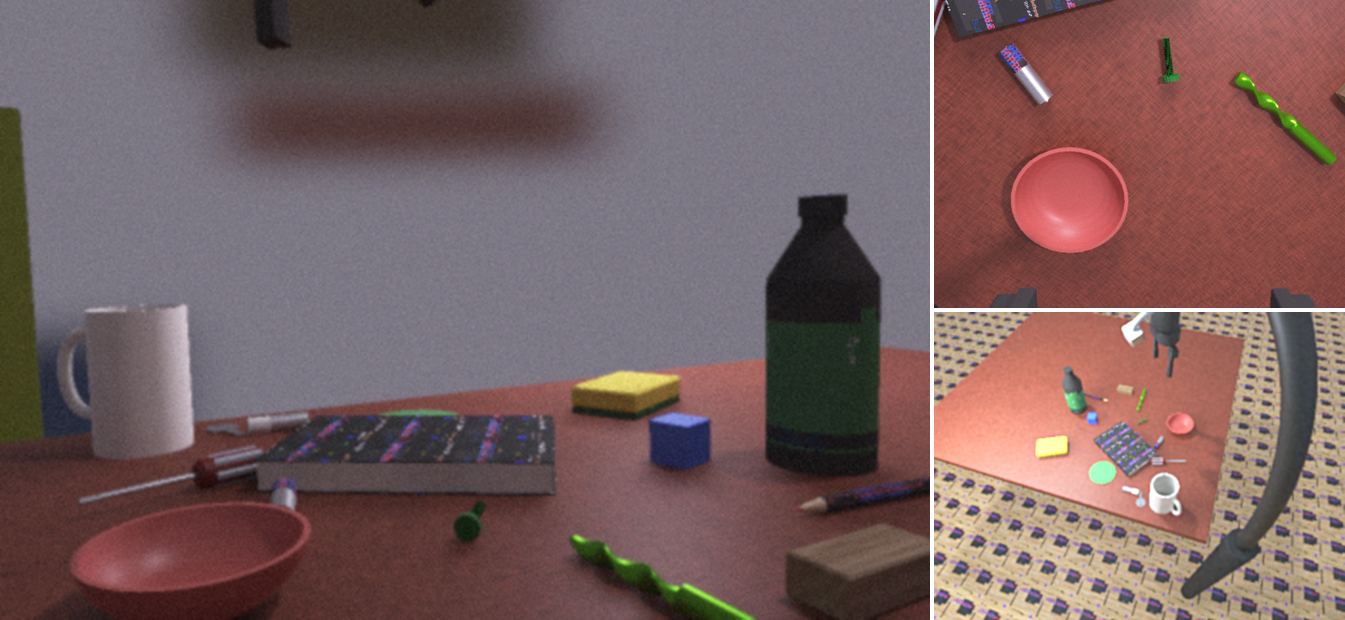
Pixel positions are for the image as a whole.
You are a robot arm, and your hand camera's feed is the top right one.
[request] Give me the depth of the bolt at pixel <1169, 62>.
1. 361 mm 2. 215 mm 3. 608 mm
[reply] 1
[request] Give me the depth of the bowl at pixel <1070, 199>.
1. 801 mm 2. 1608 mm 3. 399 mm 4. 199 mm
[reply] 3
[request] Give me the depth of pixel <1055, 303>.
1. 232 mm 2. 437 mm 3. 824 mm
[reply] 2
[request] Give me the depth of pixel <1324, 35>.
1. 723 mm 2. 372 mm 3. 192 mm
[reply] 2
